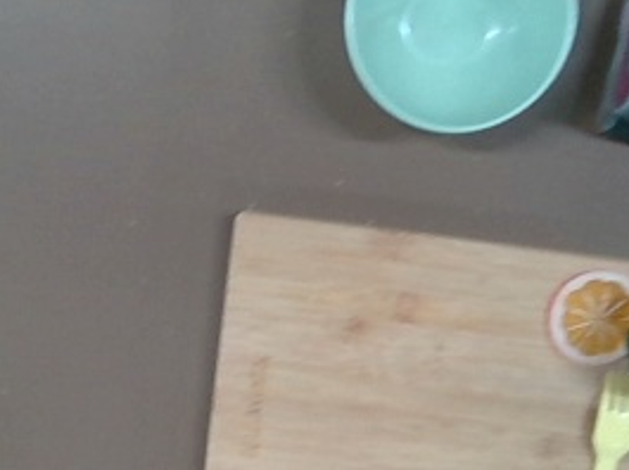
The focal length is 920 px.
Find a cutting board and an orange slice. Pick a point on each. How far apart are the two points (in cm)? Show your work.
Cutting board: at (402, 423), depth ≈ 57.6 cm
Orange slice: at (592, 312), depth ≈ 54.6 cm
Offset across the image ≈ 12.8 cm
Depth offset = 57.6 - 54.6 = 3.0 cm
Total distance = √(offset across the image² + depth offset²) = √(12.8² + 3.0²) = 13.1 cm
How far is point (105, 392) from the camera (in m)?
0.605
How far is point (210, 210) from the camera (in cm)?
57.2
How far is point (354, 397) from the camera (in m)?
0.575
